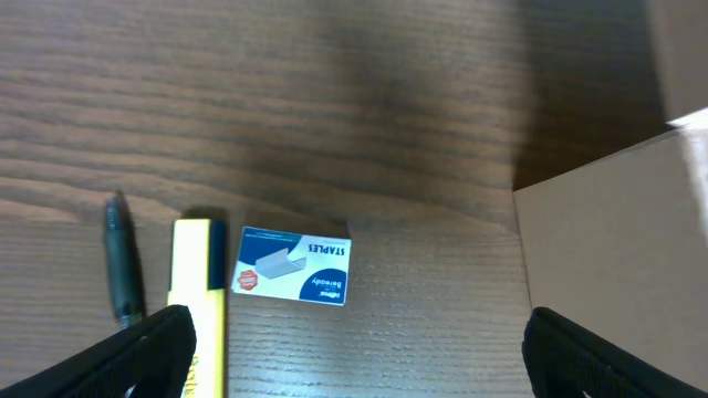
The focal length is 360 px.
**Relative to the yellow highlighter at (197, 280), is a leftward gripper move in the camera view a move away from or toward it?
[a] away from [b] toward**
b

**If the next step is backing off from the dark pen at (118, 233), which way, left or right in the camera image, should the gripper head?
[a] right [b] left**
a

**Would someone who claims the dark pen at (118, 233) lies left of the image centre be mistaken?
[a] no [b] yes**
a

